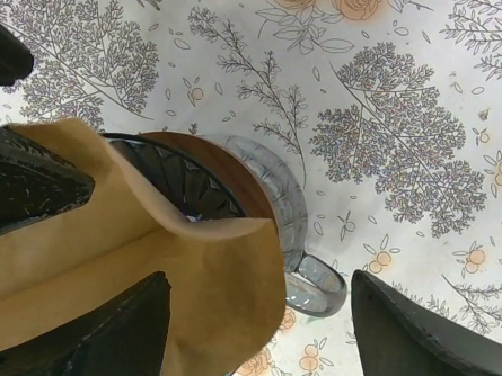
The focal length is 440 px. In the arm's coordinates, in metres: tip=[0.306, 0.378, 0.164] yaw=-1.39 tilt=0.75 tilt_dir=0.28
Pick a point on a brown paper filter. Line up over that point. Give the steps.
Brown paper filter: pixel (46, 272)
Spot straight below the gripper: (257, 283)
Gap right in the picture: about -0.070 m
Gap up in the picture: about 0.004 m
Picture right, in the arm's axes = (cos(yaw), sin(yaw)) = (cos(-1.39), sin(-1.39)) = (0.180, -0.984)
Picture up, in the arm's axes = (-sin(yaw), cos(yaw)) = (0.984, 0.180)
Move = gap right * picture right + gap up * picture up = -0.070 * (0.180, -0.984) + 0.004 * (0.984, 0.180) = (-0.009, 0.070) m
Goal = tip + move = (0.306, 0.378) + (-0.009, 0.070) = (0.297, 0.448) m
Distance to move = sqrt((-0.009)^2 + 0.070^2) = 0.071 m
Lined up to begin with (within 0.02 m)? 0.071 >= 0.02, so no
